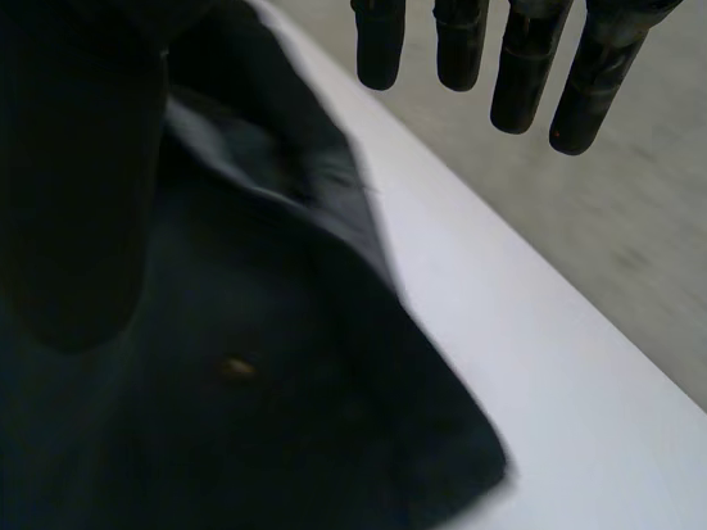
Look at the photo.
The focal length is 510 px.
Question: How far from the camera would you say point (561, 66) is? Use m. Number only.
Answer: 0.618

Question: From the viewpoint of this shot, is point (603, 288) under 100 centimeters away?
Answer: Yes

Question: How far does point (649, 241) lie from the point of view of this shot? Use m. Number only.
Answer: 0.579

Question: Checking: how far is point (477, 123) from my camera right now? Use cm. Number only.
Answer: 69.8

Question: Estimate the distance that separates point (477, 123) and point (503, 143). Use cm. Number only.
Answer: 4.8

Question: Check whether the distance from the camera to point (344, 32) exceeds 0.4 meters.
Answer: Yes

